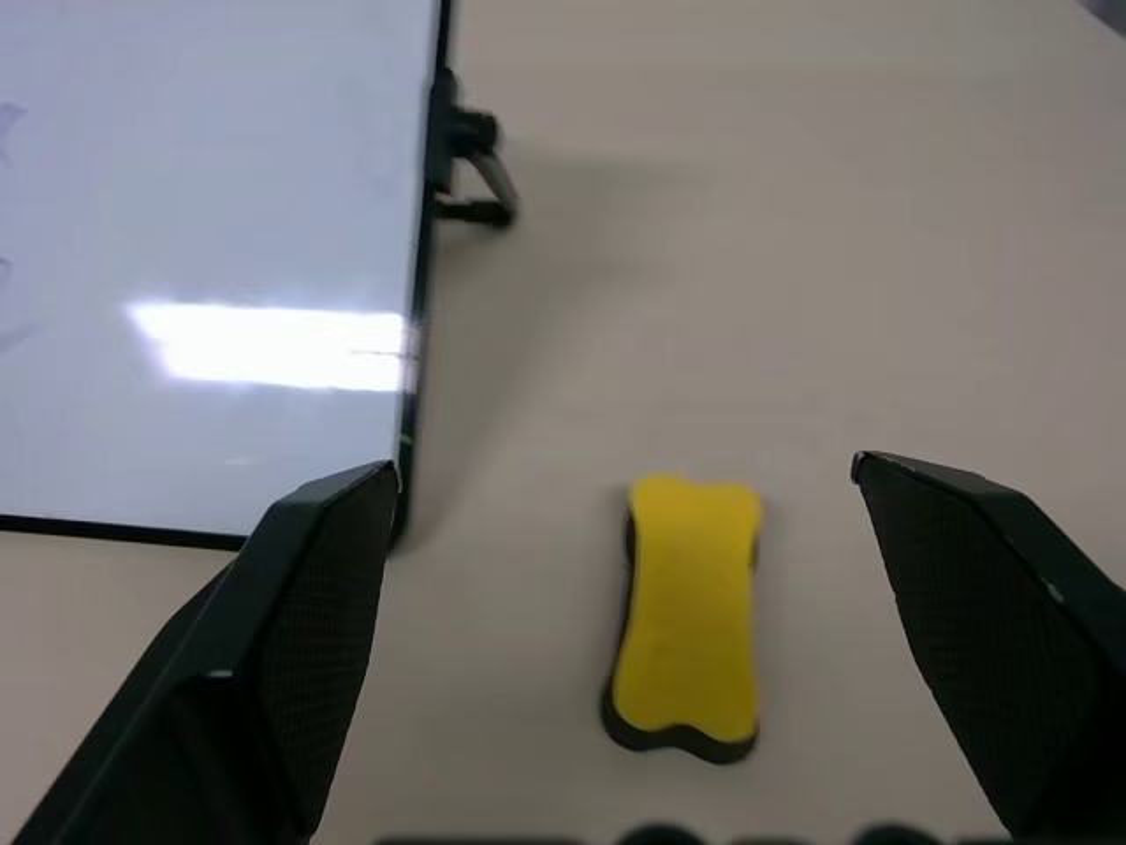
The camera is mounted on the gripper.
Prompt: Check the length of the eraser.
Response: 2.8 inches

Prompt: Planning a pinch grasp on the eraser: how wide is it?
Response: 1.3 inches

